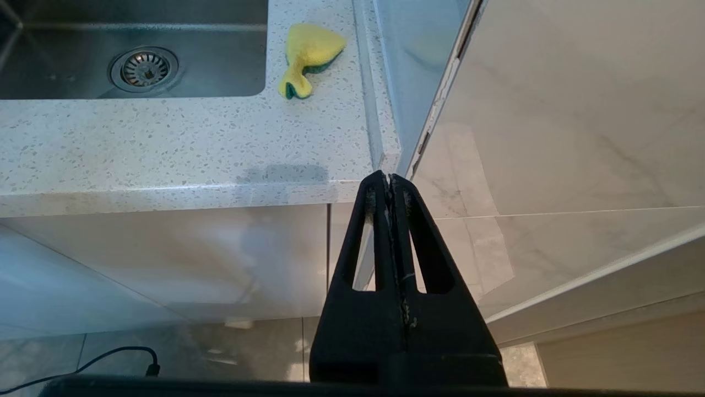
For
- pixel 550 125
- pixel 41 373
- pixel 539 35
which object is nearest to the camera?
pixel 539 35

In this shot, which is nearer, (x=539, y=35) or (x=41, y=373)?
(x=539, y=35)

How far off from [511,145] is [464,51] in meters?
0.09

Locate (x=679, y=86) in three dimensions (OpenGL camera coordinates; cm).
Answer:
(18.3, 6.4, -19.7)

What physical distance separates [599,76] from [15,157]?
0.42m

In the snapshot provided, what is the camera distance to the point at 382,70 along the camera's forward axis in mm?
320

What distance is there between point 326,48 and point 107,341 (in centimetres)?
99.8

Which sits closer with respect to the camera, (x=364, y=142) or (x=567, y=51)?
(x=567, y=51)

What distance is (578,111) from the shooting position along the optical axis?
212mm

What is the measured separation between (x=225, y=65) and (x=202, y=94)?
0.252 feet

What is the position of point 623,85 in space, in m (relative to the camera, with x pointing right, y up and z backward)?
(0.149, 0.063, -0.194)

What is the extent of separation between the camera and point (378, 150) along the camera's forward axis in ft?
0.94

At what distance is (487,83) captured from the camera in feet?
0.63

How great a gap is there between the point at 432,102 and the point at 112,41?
2.364 ft

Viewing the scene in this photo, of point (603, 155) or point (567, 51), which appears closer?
point (567, 51)

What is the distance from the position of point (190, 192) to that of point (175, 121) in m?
0.07

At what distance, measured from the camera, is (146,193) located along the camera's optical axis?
0.27 metres

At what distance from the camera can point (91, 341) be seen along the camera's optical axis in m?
0.92

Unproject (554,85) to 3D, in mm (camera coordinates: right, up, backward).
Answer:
(110, 63, -193)

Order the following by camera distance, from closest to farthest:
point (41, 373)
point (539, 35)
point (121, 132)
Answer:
point (539, 35)
point (121, 132)
point (41, 373)

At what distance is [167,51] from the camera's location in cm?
65.3

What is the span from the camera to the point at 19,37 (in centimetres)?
63.9

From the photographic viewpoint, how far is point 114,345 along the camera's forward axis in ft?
3.01
